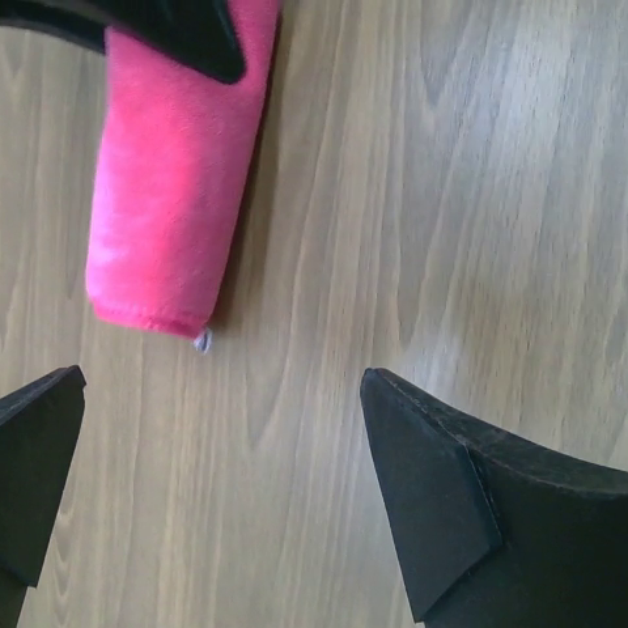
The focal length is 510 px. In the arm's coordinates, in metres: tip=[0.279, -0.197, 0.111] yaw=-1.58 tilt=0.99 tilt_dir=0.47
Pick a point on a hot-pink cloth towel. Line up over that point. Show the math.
Hot-pink cloth towel: at (181, 130)
Spot straight below the gripper: (355, 347)
Error right in the image ~ -0.051 m
Error up in the image ~ 0.091 m
Image right, in the arm's axes = (cos(yaw), sin(yaw)) = (cos(-1.58), sin(-1.58)) = (-0.009, -1.000)
Image up, in the arm's axes = (-sin(yaw), cos(yaw)) = (1.000, -0.009)
Move = error right * image right + error up * image up = -0.051 * (-0.009, -1.000) + 0.091 * (1.000, -0.009) = (0.091, 0.050) m
New position = tip + move = (0.279, -0.197) + (0.091, 0.050) = (0.370, -0.147) m
Length of the move = sqrt(0.091**2 + 0.050**2) = 0.104 m
Already lined up (within 0.02 m)? 0.104 >= 0.02, so no
